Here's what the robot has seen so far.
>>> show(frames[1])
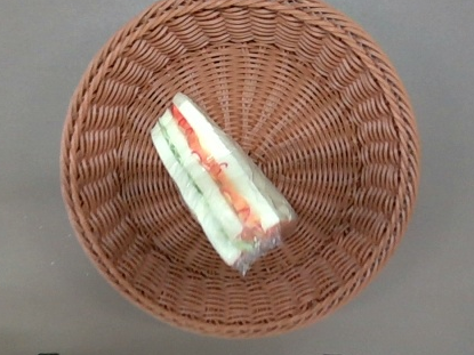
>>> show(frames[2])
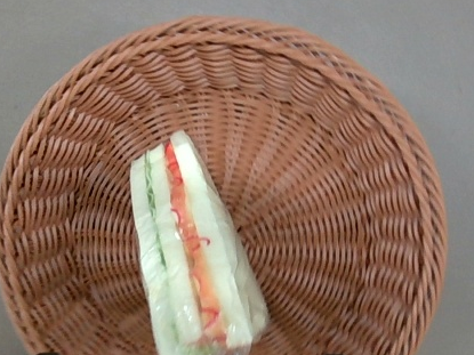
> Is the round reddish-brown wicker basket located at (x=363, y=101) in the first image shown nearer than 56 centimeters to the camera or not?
yes
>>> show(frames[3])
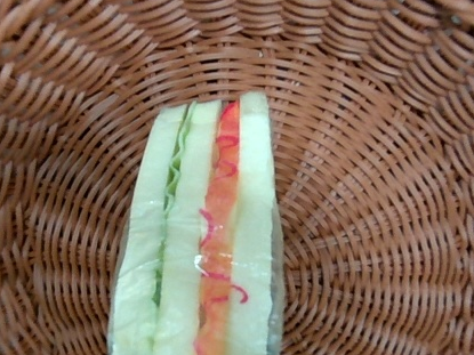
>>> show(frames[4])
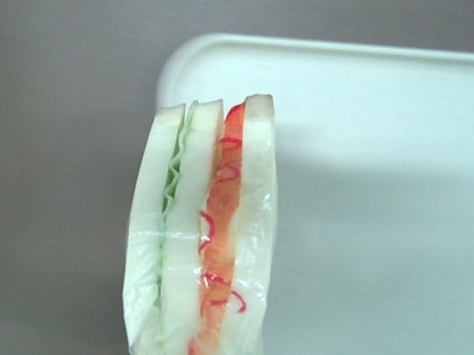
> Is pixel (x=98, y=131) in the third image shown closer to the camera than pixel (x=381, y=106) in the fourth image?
yes
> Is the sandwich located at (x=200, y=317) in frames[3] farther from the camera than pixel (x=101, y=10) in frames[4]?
no
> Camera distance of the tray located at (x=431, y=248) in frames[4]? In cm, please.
26.7 centimeters
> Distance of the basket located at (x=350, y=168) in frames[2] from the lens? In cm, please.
31.8 centimeters
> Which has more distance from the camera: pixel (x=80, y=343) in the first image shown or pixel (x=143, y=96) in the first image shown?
pixel (x=80, y=343) in the first image shown
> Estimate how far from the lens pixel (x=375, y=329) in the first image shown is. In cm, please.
45.1 centimeters
